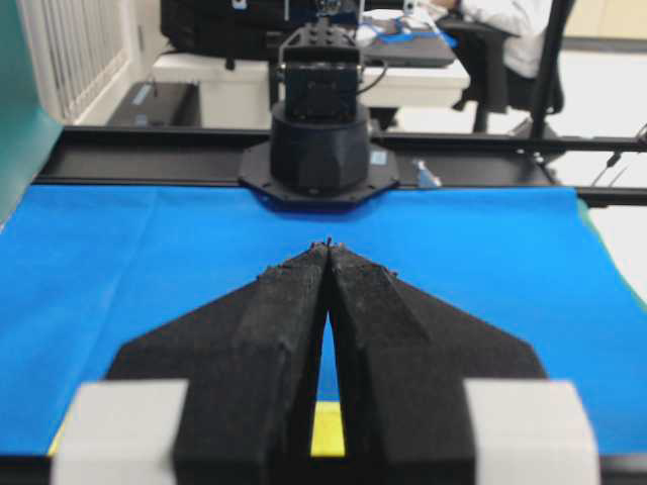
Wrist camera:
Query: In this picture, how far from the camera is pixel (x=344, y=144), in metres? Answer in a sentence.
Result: Pixel (x=344, y=144) lies at roughly 0.761 metres from the camera.
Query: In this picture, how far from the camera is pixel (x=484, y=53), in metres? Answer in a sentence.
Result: Pixel (x=484, y=53) lies at roughly 1.880 metres from the camera.
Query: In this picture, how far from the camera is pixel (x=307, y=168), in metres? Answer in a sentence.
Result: Pixel (x=307, y=168) lies at roughly 0.771 metres from the camera.
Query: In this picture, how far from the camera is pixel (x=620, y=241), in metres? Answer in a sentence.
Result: Pixel (x=620, y=241) lies at roughly 0.729 metres from the camera.
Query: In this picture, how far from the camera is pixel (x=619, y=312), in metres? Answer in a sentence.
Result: Pixel (x=619, y=312) lies at roughly 0.604 metres from the camera.
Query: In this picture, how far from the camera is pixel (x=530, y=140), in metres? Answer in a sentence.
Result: Pixel (x=530, y=140) lies at roughly 0.940 metres from the camera.
